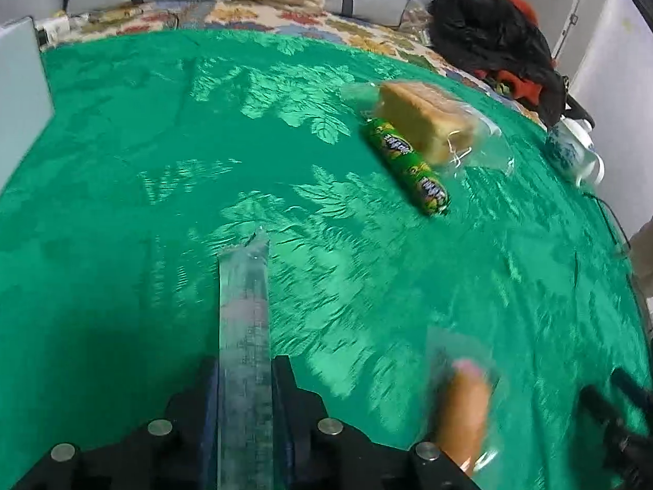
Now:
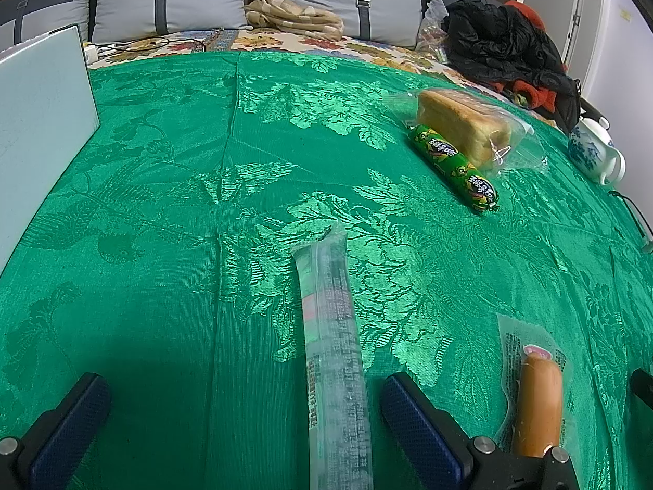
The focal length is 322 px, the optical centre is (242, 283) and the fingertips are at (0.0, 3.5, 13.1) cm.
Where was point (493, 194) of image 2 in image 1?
[444, 197]
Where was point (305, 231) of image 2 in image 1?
[236, 234]
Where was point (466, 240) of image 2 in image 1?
[408, 246]
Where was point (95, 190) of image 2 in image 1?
[43, 189]
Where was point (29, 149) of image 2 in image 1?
out of view
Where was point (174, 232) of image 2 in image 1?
[109, 235]
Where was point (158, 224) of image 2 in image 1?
[96, 226]
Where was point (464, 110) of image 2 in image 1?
[426, 106]
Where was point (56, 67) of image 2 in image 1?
[13, 61]
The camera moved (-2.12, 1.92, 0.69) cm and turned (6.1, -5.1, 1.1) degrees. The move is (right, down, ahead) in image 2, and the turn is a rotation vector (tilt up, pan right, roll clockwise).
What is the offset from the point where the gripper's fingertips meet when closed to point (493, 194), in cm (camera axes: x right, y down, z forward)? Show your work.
In image 1: (444, 197)
Lens distortion: too large to triangulate
Depth ~ 15.8 cm
Right of the camera ~ 16.5 cm
Down from the camera ~ -5.9 cm
From the fingertips = (right, down, depth) - fingertips = (16.5, -5.9, 15.8) - (0.0, 3.5, 13.1) = (16.5, -9.4, 2.7) cm
If I closed now, would that point be between the fingertips? no
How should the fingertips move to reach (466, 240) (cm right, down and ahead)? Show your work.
In image 1: (408, 246)
Lens distortion: too large to triangulate
Depth ~ 15.7 cm
Right of the camera ~ 13.4 cm
Down from the camera ~ -2.6 cm
From the fingertips = (right, down, depth) - fingertips = (13.4, -2.6, 15.7) - (0.0, 3.5, 13.1) = (13.4, -6.1, 2.6) cm
If I closed now, would that point be between the fingertips? no
